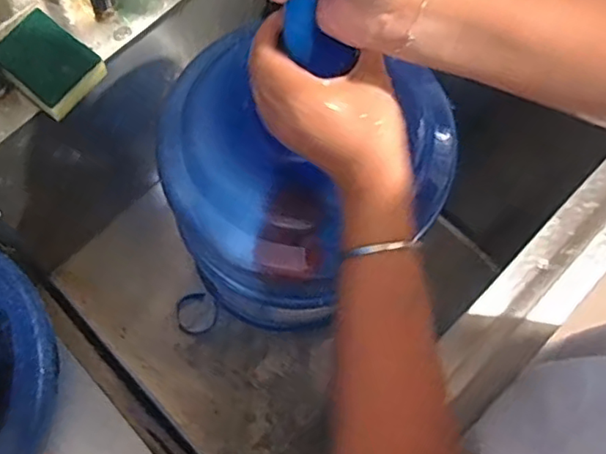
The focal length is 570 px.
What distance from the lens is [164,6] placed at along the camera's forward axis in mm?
630

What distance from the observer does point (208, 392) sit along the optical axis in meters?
0.830

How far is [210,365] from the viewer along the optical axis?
0.835m

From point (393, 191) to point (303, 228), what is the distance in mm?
94

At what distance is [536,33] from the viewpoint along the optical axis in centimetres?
33.6

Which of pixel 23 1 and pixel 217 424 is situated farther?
pixel 217 424

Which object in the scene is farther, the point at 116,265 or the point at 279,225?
the point at 116,265

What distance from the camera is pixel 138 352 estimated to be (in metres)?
0.827

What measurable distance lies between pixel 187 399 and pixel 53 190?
0.389m

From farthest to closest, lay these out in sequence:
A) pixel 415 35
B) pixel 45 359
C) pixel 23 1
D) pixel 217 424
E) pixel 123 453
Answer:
pixel 217 424
pixel 23 1
pixel 123 453
pixel 45 359
pixel 415 35

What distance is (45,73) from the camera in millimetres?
527

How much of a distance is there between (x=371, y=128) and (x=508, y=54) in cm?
8.9

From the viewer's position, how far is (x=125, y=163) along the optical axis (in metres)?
0.922

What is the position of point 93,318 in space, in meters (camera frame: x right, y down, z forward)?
(-0.320, 0.142, 0.833)

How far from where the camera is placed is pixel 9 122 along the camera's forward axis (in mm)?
550

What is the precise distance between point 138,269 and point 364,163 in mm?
575

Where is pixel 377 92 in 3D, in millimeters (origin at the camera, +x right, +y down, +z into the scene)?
(47, -88, 387)

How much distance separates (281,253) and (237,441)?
45.0 cm

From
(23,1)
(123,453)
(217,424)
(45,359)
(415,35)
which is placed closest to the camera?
(415,35)

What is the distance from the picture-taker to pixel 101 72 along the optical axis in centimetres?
56.0

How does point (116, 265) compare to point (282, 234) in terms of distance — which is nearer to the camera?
point (282, 234)

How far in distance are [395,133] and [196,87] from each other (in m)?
0.189

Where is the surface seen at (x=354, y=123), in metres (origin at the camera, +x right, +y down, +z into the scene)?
(0.031, -0.068, 0.384)
